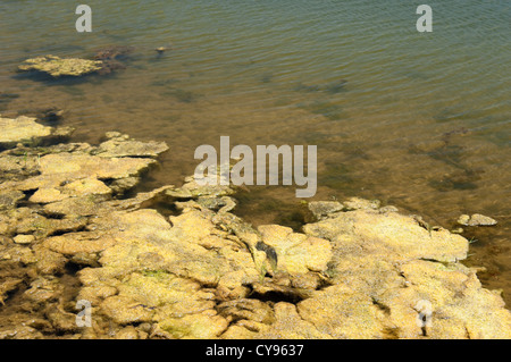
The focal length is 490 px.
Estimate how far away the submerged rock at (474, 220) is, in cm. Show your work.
Edge pixels: (456, 221), (496, 220)
Physical size ~ 38.7 cm
Size in pixels = sqrt((496 - 456)**2 + (221 - 220)**2) = 40 px
Depth = focal length * physical size / size in pixels = 490 * 38.7 / 40 = 474.1 cm
